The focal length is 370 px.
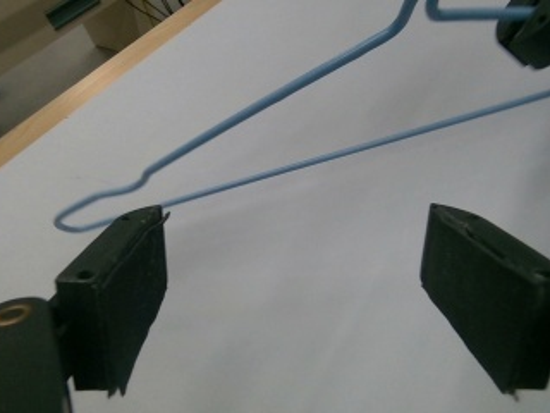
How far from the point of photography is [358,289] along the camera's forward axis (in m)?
0.220

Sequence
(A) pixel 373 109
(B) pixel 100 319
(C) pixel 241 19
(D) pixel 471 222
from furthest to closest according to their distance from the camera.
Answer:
(C) pixel 241 19
(A) pixel 373 109
(D) pixel 471 222
(B) pixel 100 319

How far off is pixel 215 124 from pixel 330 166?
4.65 inches

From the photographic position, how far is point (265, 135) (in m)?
0.317

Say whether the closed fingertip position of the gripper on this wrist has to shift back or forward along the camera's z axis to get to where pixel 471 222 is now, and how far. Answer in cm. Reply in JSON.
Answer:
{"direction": "back", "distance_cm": 2.5}

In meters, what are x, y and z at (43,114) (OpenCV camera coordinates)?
(-0.282, -0.112, 0.438)

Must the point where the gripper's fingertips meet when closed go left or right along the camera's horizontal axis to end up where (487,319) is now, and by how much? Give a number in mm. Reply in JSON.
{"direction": "right", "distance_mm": 40}

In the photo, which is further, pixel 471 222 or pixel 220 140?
pixel 220 140

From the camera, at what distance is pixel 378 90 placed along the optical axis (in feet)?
1.077

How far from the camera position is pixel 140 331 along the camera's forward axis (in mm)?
79

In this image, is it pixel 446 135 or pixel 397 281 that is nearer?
pixel 397 281

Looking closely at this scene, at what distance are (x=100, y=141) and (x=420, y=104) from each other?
0.953 ft

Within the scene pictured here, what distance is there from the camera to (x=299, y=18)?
0.433 metres

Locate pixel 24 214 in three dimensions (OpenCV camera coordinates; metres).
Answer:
(-0.214, 0.007, 0.308)

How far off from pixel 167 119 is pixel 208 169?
0.090 metres

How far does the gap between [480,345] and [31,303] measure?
8.9 cm

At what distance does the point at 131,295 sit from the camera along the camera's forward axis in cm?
7.5

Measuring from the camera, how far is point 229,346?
0.691 ft

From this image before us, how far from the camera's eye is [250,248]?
25.0cm

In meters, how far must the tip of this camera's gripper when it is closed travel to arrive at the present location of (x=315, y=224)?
0.141

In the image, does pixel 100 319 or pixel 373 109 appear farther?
pixel 373 109

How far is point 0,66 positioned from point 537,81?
57.05 inches

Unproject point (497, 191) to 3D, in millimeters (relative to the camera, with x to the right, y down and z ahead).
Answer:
(142, -9, 245)

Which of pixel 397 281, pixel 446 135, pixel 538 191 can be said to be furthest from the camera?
pixel 446 135

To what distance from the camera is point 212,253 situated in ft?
0.827

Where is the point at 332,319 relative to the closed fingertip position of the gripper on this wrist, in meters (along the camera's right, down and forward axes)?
(0.028, 0.056, 0.097)

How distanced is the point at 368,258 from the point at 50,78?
6.473ft
